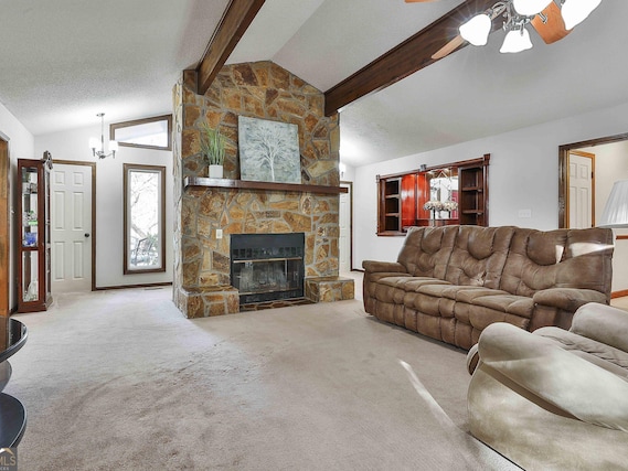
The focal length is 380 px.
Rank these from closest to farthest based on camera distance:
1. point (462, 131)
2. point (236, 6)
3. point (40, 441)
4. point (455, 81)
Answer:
point (40, 441)
point (236, 6)
point (455, 81)
point (462, 131)

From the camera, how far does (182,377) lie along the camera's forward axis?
252cm

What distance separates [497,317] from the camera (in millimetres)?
2787

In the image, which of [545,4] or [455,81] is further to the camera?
[455,81]

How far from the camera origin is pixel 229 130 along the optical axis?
4838mm

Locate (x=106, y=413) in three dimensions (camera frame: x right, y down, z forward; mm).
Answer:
(-1122, 960, 2023)

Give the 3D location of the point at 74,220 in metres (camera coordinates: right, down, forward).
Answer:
(-3.65, -0.24, 5.68)

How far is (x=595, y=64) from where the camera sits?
3.85 m

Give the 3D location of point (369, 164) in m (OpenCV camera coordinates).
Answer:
(1.18, -1.52, 8.28)

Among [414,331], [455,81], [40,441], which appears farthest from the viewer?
[455,81]

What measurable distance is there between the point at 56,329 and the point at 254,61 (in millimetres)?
3891

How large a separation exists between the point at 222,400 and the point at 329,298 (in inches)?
117

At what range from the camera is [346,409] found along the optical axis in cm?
211

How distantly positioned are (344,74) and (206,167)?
2135 mm

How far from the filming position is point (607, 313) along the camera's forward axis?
210 cm

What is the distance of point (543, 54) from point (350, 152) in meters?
4.23

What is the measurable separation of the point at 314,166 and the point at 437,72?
1.92 meters

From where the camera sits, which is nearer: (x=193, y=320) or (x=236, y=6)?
(x=236, y=6)

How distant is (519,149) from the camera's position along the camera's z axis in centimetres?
540

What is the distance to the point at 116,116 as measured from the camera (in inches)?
221

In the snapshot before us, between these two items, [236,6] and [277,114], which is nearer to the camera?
[236,6]

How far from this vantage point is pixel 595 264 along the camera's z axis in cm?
281

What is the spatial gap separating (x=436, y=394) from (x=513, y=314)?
0.88m
